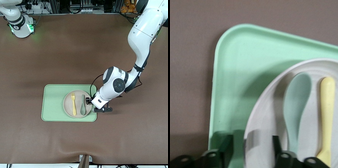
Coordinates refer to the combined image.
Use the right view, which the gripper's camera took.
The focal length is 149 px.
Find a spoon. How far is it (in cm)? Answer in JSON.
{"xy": [294, 111], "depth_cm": 16.3}
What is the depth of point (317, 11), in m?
0.189
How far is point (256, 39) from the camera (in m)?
0.159
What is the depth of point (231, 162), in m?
0.163
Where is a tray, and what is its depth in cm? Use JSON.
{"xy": [238, 76], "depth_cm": 15.6}
